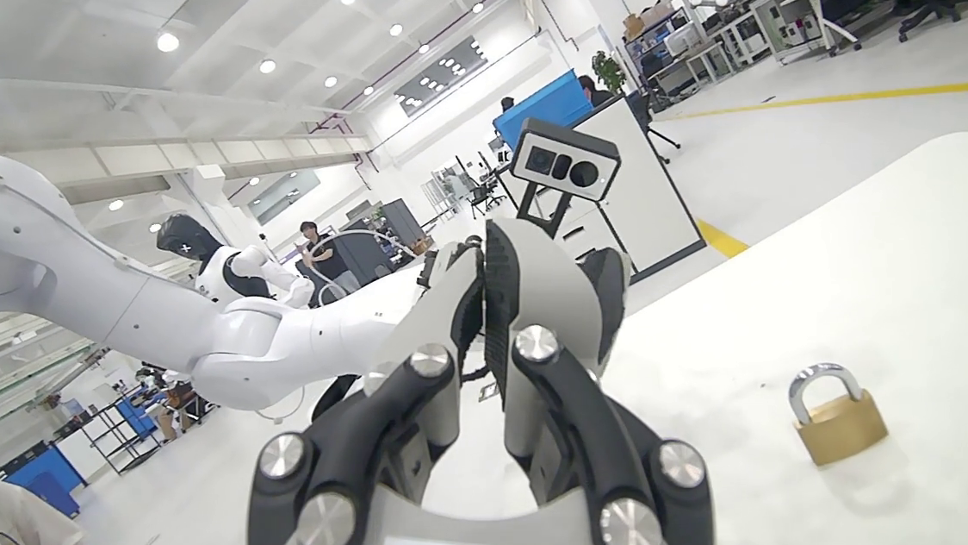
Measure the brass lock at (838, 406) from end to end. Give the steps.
True size ≈ 4.5 cm
Opposite edges: (795, 429), (869, 391)
Size in pixels = √((869 - 795)² + (429 - 391)²) = 83 px
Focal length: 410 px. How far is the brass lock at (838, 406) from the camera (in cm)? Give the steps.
Distance from the camera = focal length × true size / size in pixels = 410 × 4.5 / 83 = 22.2 cm
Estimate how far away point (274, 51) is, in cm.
451.4
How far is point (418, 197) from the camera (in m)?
5.696
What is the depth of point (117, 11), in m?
2.991
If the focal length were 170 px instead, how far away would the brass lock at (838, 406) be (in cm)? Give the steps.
Distance from the camera = focal length × true size / size in pixels = 170 × 4.5 / 83 = 9.2 cm
